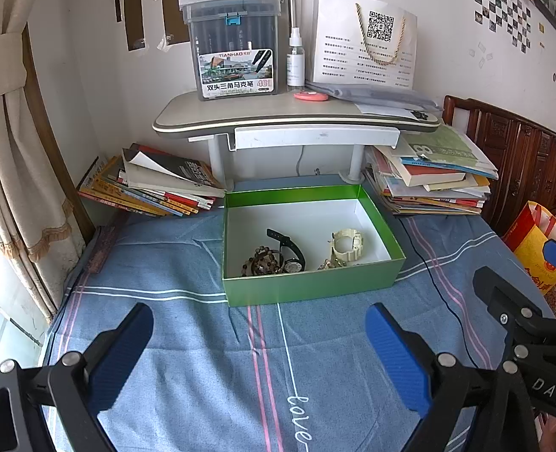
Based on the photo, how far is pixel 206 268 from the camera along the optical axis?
1.468 feet

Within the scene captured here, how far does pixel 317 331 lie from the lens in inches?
14.14

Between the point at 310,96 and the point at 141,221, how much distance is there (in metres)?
0.434

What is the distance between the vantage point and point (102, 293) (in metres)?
0.386

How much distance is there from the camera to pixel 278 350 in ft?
1.104

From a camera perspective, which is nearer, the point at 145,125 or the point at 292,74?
the point at 292,74

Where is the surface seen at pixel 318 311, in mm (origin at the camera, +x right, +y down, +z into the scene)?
(64, 131, 385)

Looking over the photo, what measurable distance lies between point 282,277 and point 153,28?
22.25 inches

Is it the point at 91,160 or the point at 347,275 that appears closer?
the point at 347,275

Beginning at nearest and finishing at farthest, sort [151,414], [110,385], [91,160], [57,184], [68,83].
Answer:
[110,385], [151,414], [57,184], [68,83], [91,160]

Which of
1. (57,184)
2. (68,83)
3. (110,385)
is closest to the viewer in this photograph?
(110,385)

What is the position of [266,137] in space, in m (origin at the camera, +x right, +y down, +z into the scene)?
(-0.014, -0.116, 0.331)

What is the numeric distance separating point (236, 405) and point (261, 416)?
3.5 centimetres

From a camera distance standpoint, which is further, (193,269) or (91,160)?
(91,160)

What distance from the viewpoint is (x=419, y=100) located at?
1.298 ft

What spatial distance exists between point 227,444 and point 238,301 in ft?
0.695

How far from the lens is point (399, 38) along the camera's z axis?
388 mm

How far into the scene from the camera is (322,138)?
0.344 m

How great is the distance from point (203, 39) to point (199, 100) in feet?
0.369

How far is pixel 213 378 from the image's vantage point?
11.77 inches

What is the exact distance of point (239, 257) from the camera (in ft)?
1.514

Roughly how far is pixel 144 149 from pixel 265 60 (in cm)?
35.3

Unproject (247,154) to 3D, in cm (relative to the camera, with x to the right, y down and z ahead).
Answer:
(-7.8, -18.5, 65.4)
